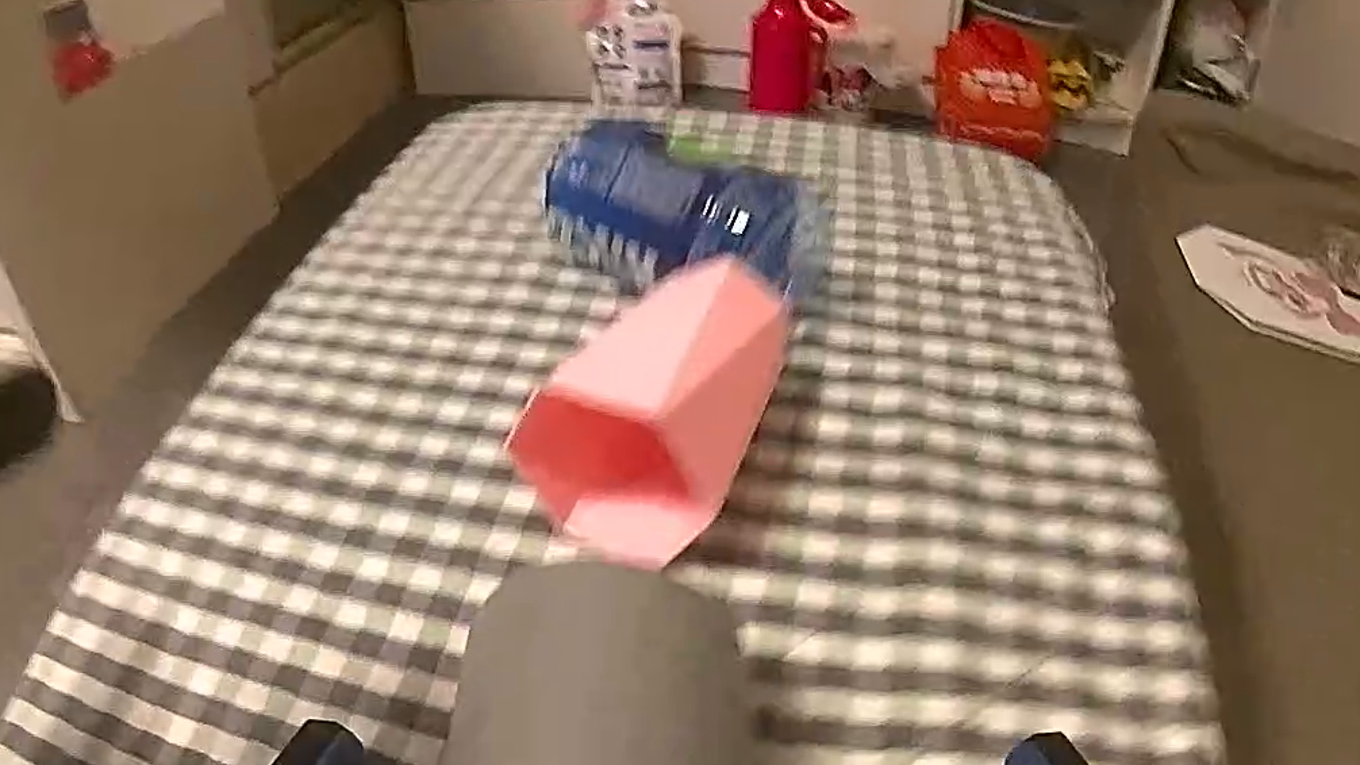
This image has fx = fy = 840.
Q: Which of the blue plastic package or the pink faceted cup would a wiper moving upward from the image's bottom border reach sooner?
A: the pink faceted cup
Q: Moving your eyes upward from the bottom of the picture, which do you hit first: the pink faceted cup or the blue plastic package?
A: the pink faceted cup
